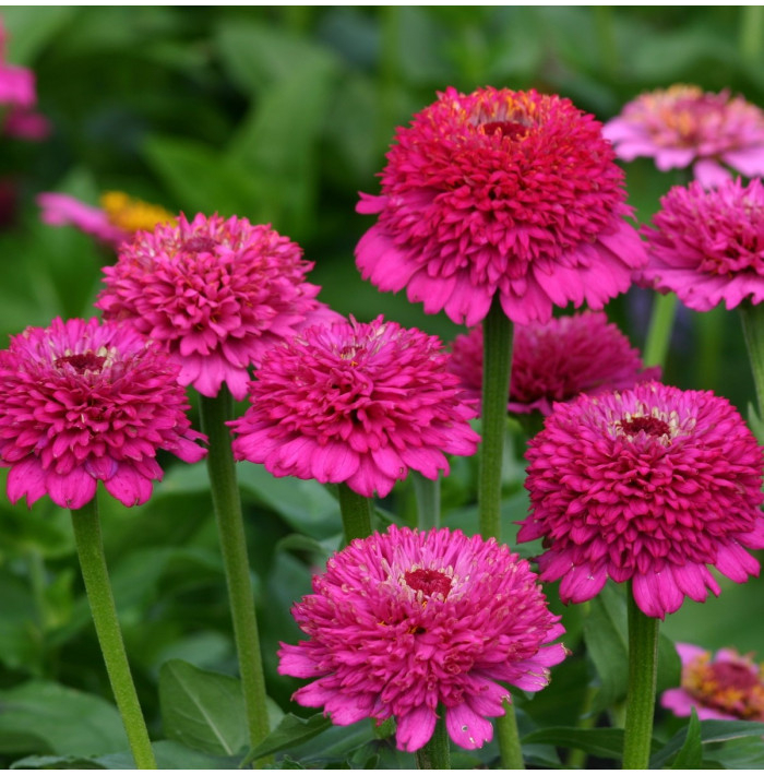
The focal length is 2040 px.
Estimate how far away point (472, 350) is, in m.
0.584
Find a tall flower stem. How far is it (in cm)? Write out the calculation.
Location: (491, 472)
Endpoints: (494, 298), (504, 766)
Apparent size = sqrt((504 - 494)**2 + (766 - 298)**2) = 468 px
Actual size ~ 12.4 cm
Depth = focal length * actual size / apparent size = 2040 * 12.4 / 468 = 54.1 cm
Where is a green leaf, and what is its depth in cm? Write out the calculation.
Location: (202, 709)
Endpoints: (162, 666), (241, 748)
Apparent size = sqrt((241 - 162)**2 + (748 - 666)**2) = 114 px
Actual size ~ 3.2 cm
Depth = focal length * actual size / apparent size = 2040 * 3.2 / 114 = 57.3 cm
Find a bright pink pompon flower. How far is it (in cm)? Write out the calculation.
Location: (422, 635)
Endpoints: (283, 646), (560, 624)
Apparent size = sqrt((560 - 283)**2 + (646 - 624)**2) = 278 px
Actual size ~ 6.4 cm
Depth = focal length * actual size / apparent size = 2040 * 6.4 / 278 = 47.0 cm
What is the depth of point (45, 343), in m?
0.522
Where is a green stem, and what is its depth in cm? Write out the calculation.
Location: (236, 558)
Endpoints: (213, 397), (259, 741)
Apparent size = sqrt((259 - 213)**2 + (741 - 397)**2) = 347 px
Actual size ~ 9.4 cm
Depth = focal length * actual size / apparent size = 2040 * 9.4 / 347 = 55.3 cm
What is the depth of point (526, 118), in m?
0.550
